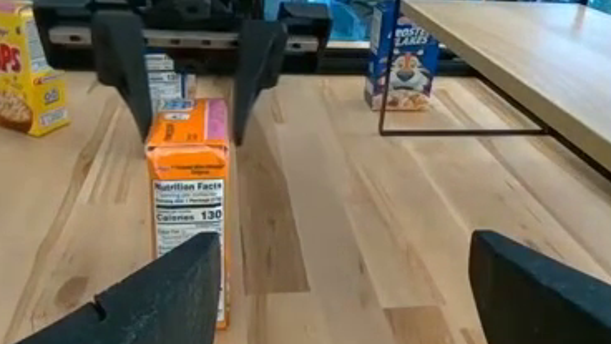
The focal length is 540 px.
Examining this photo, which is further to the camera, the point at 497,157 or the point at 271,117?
the point at 271,117

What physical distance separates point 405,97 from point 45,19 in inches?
17.09

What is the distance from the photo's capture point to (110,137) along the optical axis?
21.39 inches

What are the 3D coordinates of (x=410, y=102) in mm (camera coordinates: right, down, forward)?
(128, -85, 654)

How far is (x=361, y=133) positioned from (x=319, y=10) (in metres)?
0.26

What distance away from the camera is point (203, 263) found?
91 mm

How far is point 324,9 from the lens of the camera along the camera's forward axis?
1.157ft

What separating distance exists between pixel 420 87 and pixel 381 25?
9.1cm

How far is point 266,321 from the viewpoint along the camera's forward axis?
0.33 m

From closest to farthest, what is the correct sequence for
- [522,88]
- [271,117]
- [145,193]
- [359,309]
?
1. [522,88]
2. [359,309]
3. [145,193]
4. [271,117]

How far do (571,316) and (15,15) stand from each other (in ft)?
1.73

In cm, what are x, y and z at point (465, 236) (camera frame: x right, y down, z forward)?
(12.7, 5.1, 42.9)

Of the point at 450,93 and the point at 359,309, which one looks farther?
the point at 450,93

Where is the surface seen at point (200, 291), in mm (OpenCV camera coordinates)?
(-18, 20, 90)

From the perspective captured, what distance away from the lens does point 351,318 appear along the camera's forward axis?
341 mm

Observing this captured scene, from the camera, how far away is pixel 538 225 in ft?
1.48

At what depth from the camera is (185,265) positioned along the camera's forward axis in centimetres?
8.8

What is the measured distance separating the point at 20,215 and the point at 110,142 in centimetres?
14.1

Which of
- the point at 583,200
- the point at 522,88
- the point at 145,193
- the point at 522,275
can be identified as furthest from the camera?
the point at 583,200

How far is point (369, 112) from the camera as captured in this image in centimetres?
65.0

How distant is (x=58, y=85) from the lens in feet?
1.76

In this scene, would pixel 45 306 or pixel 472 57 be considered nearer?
pixel 45 306
